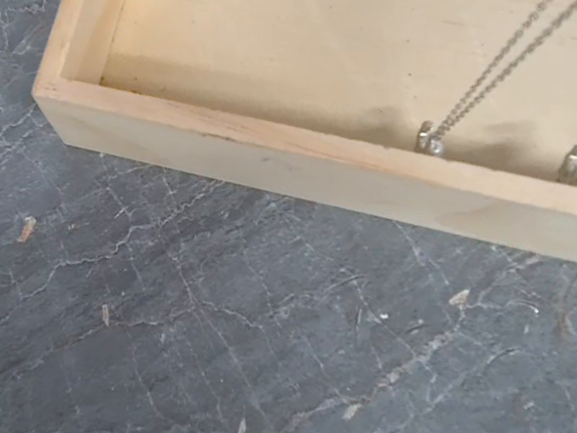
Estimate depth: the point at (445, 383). 18.7 centimeters
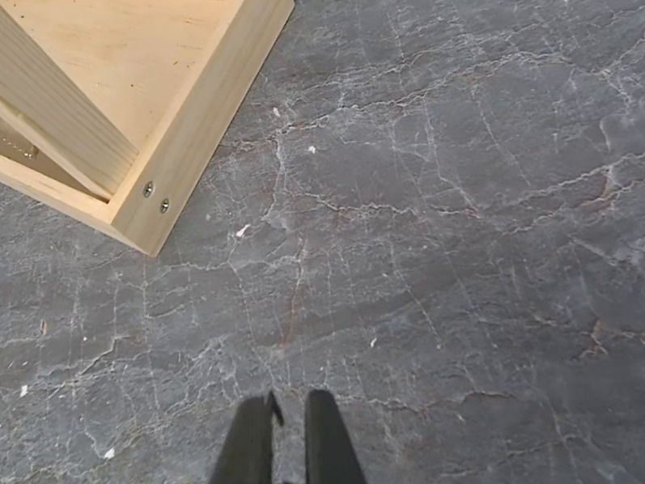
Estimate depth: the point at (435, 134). 24.4 centimeters
